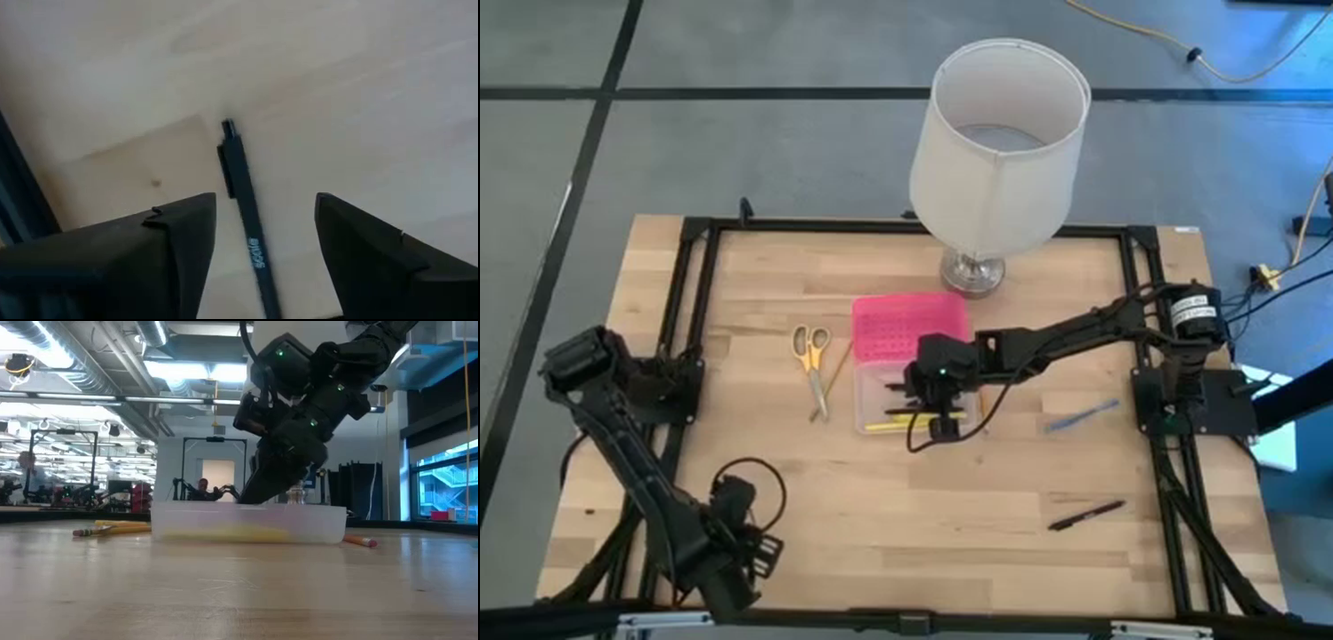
> Along the direction of approach, how far does the dark pen at column 245, row 206 lie ahead of the tips?
[1] 0.015 m [2] 0.027 m [3] 0.047 m
[3]
> what in-plane offset gets the end effector aligned with the dark pen at column 245, row 206 in the wrist cam view
[1] left: 0.001 m / up: 0.028 m [2] left: 0.001 m / down: 0.028 m
[2]
